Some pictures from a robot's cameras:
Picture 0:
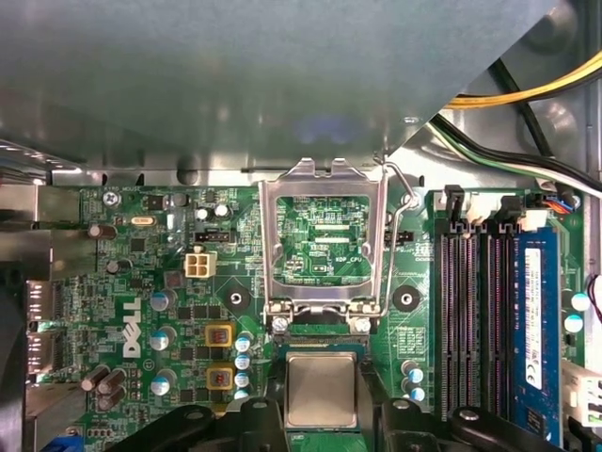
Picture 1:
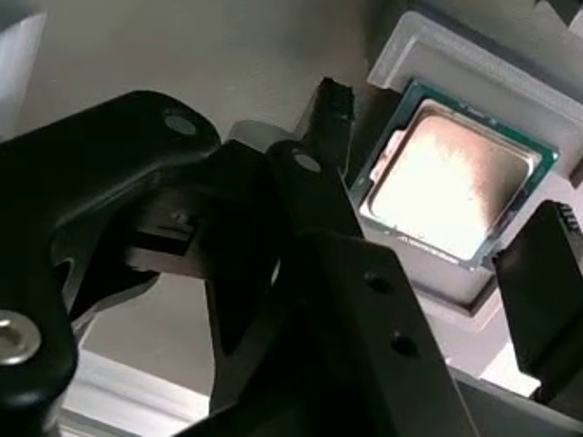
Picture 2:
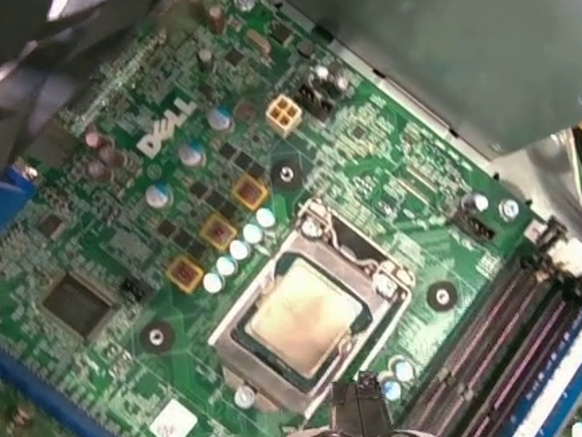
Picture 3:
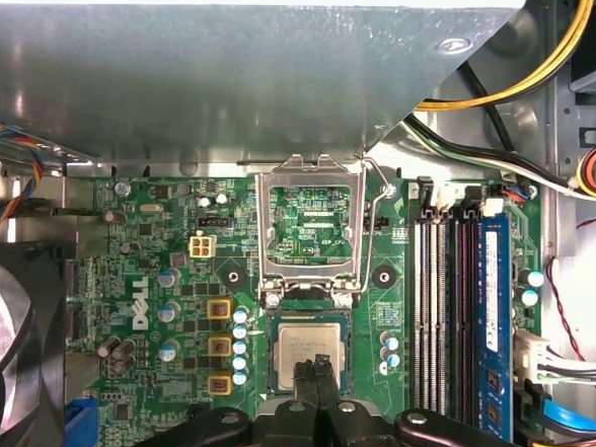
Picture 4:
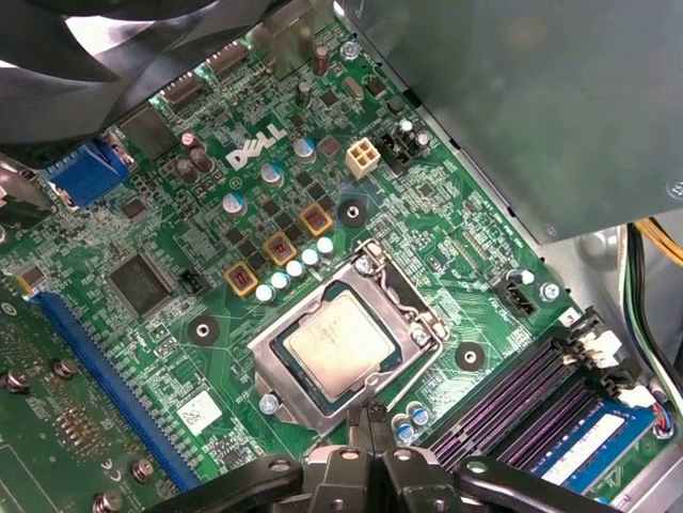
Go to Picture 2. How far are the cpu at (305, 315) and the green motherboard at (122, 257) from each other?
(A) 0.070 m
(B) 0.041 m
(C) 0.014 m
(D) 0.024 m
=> A
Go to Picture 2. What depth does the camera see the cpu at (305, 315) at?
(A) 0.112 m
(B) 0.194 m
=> B
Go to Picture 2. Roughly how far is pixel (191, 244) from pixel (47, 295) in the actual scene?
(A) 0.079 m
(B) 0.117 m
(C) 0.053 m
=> C
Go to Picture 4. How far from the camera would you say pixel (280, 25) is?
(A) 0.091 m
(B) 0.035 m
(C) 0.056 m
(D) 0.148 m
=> D
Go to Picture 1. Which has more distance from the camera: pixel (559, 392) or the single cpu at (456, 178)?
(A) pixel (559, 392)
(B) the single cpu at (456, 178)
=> B
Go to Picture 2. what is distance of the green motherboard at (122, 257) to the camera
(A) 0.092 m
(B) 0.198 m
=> B
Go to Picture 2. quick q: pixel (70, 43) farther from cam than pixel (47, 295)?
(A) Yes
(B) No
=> B
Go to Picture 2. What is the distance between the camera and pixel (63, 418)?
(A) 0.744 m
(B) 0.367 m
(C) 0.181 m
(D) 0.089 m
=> C
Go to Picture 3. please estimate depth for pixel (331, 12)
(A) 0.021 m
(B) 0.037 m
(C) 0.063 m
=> C
